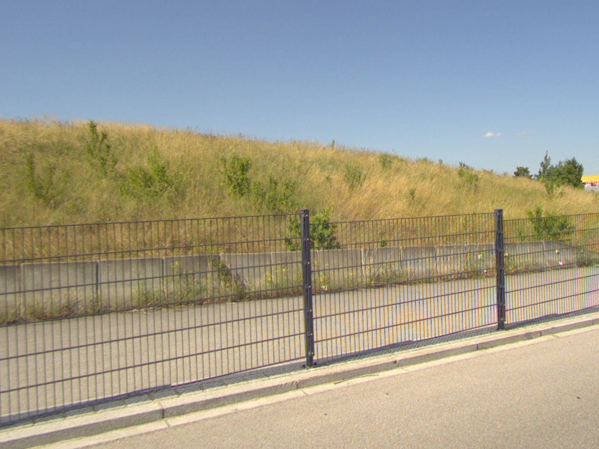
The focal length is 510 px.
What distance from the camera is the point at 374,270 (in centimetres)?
1061

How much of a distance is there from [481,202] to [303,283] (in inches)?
467

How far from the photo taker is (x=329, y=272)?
32.4 feet

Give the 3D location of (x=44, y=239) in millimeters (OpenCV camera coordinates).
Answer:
(-5533, 307, 11722)

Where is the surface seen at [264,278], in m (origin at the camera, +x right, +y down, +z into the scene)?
(-0.64, 0.97, 9.64)

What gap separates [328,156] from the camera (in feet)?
84.8

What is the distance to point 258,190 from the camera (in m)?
15.3

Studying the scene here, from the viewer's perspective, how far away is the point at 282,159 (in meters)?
20.3

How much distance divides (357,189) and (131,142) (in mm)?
8743

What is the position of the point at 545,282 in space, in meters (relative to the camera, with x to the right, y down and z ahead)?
(5.09, 1.17, 10.30)

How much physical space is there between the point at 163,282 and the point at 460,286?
5618 mm

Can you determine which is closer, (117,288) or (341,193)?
(117,288)

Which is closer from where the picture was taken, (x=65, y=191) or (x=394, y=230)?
(x=65, y=191)

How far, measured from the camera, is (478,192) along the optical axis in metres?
23.5

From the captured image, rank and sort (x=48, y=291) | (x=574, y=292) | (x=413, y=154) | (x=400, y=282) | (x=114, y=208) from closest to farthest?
(x=48, y=291) → (x=574, y=292) → (x=400, y=282) → (x=114, y=208) → (x=413, y=154)

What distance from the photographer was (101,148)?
17.4 metres

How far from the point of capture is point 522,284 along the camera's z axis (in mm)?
10214

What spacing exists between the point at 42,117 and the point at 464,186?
19400mm

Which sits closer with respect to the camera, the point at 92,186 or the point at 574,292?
the point at 574,292

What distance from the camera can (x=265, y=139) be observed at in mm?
26340

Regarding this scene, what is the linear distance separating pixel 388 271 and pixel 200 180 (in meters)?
8.45

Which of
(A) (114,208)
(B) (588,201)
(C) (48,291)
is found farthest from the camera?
(B) (588,201)

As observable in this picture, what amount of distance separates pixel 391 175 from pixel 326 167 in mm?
2945
